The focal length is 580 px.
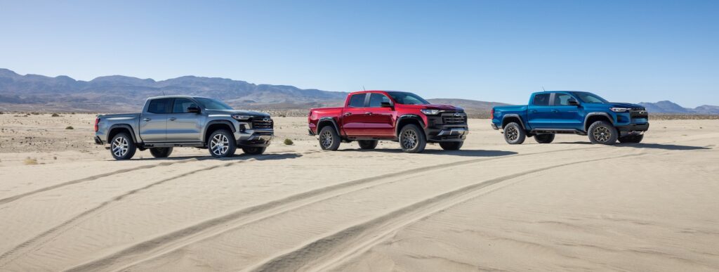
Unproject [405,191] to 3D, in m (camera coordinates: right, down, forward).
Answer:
(0.69, 0.83, 8.72)

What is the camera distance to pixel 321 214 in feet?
22.9

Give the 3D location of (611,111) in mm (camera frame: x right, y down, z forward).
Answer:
(8007, -780, 18438)

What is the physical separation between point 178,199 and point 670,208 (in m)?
6.52

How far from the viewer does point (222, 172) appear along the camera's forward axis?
38.5 feet

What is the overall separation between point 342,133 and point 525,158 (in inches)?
224

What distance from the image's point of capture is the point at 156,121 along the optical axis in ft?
52.6

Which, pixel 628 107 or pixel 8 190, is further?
pixel 628 107

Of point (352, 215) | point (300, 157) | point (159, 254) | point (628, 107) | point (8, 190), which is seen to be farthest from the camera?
point (628, 107)

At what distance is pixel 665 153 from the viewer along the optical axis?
15617 mm

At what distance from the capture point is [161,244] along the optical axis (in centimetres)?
565

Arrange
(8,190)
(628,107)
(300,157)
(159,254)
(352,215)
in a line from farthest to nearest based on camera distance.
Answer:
(628,107) > (300,157) > (8,190) > (352,215) > (159,254)

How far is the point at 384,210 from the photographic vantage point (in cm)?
714

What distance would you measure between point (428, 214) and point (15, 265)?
13.9ft

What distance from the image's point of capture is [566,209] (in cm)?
720

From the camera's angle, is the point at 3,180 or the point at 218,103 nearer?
the point at 3,180

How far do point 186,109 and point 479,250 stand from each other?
12561 mm

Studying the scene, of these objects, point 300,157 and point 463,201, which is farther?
point 300,157

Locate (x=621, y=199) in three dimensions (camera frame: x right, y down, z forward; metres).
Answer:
(3.55, 0.87, 7.89)

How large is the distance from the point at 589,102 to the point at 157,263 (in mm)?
17355

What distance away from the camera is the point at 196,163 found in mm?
13836

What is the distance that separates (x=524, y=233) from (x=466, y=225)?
65 cm

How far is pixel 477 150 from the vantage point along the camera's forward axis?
59.6ft
